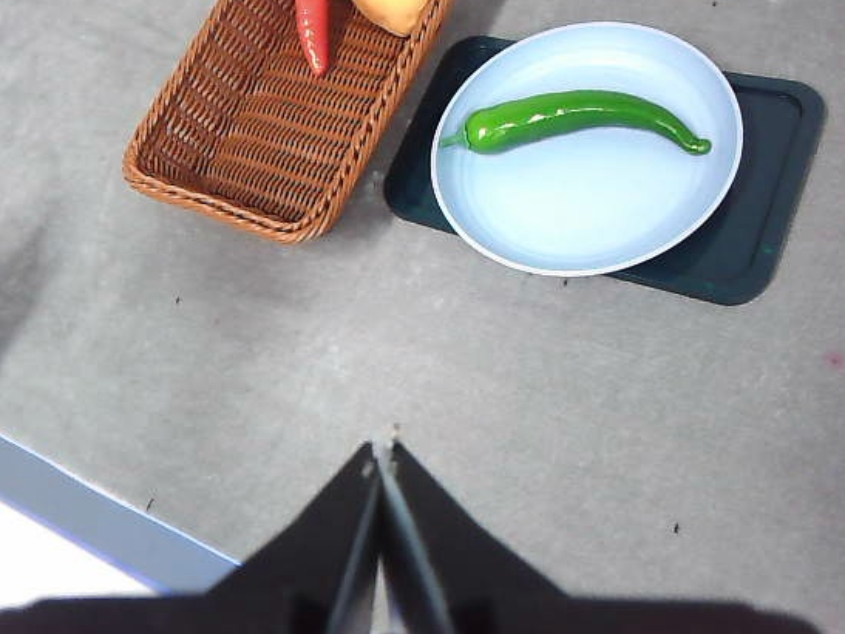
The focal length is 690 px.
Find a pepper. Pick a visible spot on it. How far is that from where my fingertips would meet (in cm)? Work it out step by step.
Where the fingertips would meet: at (387, 493), depth: about 12.3 cm
Pepper: at (575, 116), depth: about 47.8 cm
Ahead = object depth - fingertip depth = 47.8 - 12.3 = 35.5 cm
Right of the fingertips: about 13.2 cm
Down from the fingertips: about -17.3 cm
Total distance = sqrt(ahead^2 + right^2 + down^2) = sqrt(35.5^2 + 13.2^2 + (-17.3)^2) = 41.6 cm
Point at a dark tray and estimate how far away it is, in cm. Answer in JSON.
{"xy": [765, 212], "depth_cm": 44.2}
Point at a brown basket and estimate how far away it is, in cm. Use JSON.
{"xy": [246, 158], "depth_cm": 57.3}
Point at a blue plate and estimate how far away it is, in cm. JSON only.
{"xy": [601, 229], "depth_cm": 46.7}
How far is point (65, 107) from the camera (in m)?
0.679
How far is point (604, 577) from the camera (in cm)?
39.9
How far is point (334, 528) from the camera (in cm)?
9.4
